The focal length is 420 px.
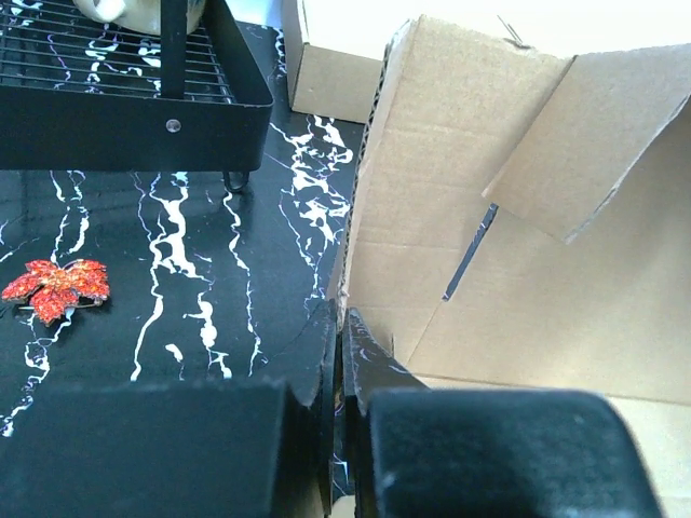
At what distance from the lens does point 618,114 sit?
127 millimetres

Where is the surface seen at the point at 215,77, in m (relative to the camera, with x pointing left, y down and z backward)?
(0.115, -0.163, -0.366)

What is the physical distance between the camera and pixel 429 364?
243 mm

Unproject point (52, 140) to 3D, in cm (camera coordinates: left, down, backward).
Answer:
(15.5, -6.4, -21.9)

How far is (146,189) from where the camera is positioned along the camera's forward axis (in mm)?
278

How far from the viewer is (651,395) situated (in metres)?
0.252

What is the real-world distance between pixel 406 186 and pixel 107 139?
17.1 cm

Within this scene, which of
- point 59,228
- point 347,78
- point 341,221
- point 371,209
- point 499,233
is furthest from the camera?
point 347,78

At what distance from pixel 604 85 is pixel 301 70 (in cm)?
26.7

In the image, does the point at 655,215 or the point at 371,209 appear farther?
the point at 655,215

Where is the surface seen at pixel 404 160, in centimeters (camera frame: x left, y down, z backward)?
(-2.2, -3.9, -16.1)

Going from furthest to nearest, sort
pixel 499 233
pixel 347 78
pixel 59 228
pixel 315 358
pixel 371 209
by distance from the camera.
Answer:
1. pixel 347 78
2. pixel 59 228
3. pixel 499 233
4. pixel 371 209
5. pixel 315 358

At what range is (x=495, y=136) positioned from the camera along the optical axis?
0.161 m

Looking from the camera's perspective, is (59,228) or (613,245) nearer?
(613,245)

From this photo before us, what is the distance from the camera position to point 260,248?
0.907 feet

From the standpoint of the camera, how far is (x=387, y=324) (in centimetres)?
21.7

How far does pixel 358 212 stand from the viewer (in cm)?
16.3

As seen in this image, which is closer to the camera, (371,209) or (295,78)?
(371,209)

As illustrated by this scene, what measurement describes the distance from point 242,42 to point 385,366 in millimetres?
301

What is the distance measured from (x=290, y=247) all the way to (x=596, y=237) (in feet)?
0.587

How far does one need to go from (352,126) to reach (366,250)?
23.7cm

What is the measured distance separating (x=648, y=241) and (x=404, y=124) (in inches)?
5.84

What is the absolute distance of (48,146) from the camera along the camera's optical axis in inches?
8.67
